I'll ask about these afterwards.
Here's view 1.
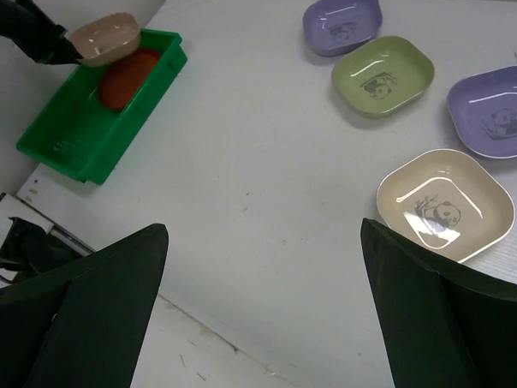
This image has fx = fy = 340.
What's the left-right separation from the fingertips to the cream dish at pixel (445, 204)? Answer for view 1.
right: 23.7 cm

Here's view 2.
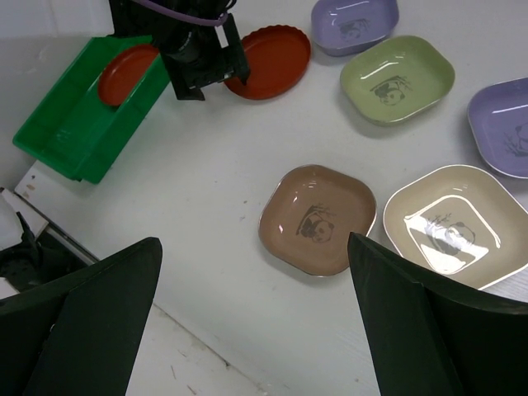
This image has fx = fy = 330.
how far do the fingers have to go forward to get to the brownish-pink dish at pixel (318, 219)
19.6 cm

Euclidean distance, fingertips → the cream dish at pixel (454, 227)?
35.3 cm

